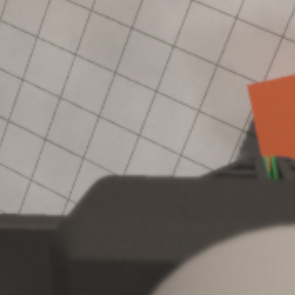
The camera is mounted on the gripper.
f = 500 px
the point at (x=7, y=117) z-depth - 31.2 centimetres
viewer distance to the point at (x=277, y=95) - 20.3 centimetres
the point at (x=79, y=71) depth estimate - 29.0 centimetres
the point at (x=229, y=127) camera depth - 25.8 centimetres
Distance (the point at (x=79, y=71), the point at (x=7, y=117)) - 5.4 centimetres
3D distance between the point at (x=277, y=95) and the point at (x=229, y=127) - 5.8 centimetres
